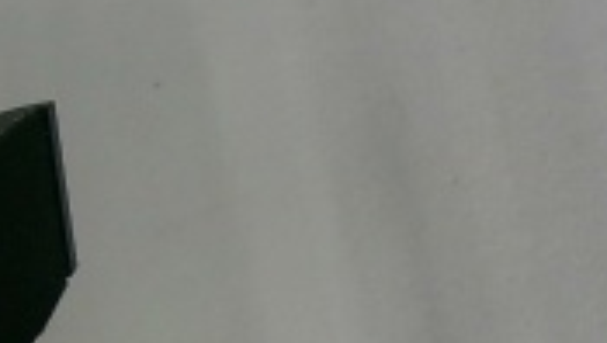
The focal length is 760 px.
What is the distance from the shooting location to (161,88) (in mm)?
267

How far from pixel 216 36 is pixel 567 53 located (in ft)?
0.407

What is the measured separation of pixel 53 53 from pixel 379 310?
0.477 ft

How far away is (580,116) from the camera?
25.7 cm

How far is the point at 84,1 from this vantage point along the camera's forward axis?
0.890 feet

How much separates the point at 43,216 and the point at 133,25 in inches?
7.35

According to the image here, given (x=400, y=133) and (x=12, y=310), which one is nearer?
(x=12, y=310)

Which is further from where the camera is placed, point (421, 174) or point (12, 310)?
point (421, 174)

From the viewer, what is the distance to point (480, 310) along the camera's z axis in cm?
25.5

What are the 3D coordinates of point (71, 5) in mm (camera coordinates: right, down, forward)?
(-84, -61, 272)

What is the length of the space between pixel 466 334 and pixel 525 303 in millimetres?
22

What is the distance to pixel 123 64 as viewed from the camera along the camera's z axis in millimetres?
269

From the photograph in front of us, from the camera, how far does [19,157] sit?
0.089 metres

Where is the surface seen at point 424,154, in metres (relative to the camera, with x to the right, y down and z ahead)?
(0.042, -0.006, 0.259)

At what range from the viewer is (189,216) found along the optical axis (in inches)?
10.38

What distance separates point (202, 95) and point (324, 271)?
0.074 meters

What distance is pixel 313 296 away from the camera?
0.259 metres

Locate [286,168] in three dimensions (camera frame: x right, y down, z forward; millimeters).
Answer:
(-6, -2, 263)

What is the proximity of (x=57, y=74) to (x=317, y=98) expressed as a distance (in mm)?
93

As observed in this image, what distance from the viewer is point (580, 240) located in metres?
0.254
